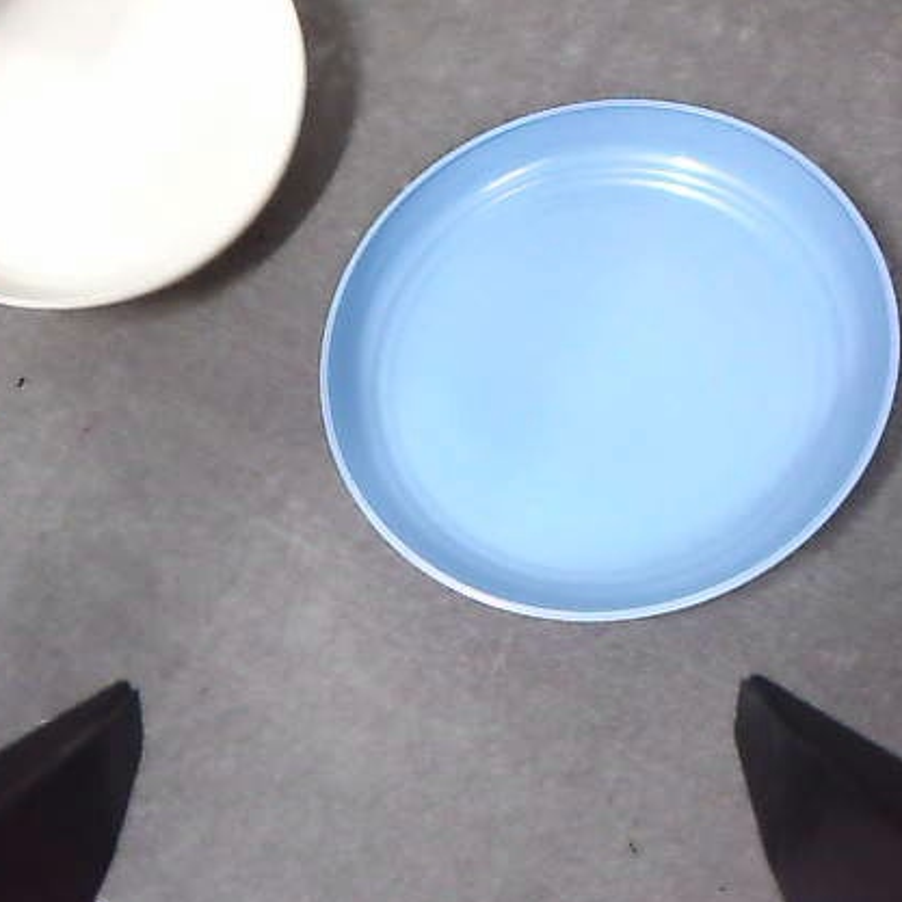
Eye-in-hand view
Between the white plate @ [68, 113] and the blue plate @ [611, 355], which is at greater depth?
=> the white plate
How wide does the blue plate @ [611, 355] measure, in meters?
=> 0.199 metres
